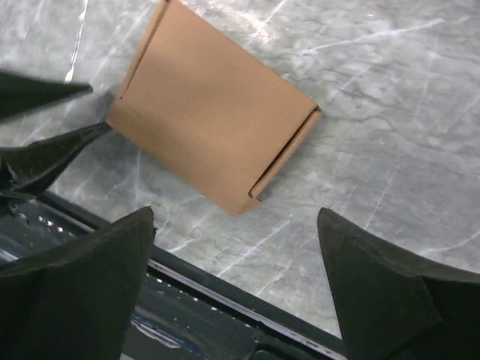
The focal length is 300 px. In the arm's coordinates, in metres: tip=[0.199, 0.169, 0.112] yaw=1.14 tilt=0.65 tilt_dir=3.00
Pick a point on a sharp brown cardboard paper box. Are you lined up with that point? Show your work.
Sharp brown cardboard paper box: pixel (199, 103)
Going straight down, the gripper lands at: (261, 177)
Offset right in the picture ≈ -0.047 m
Offset up in the picture ≈ 0.053 m
Picture right, in the arm's axes = (cos(yaw), sin(yaw)) = (cos(1.14), sin(1.14)) = (0.418, 0.909)
Picture up, in the arm's axes = (-sin(yaw), cos(yaw)) = (-0.909, 0.418)
Move = offset right * picture right + offset up * picture up = -0.047 * (0.418, 0.909) + 0.053 * (-0.909, 0.418) = (-0.068, -0.021) m
Goal = tip + move = (0.199, 0.169) + (-0.068, -0.021) = (0.131, 0.148) m
Length of the move = sqrt((-0.068)^2 + (-0.021)^2) = 0.071 m
Lined up (within 0.02 m)? 0.071 >= 0.02, so no
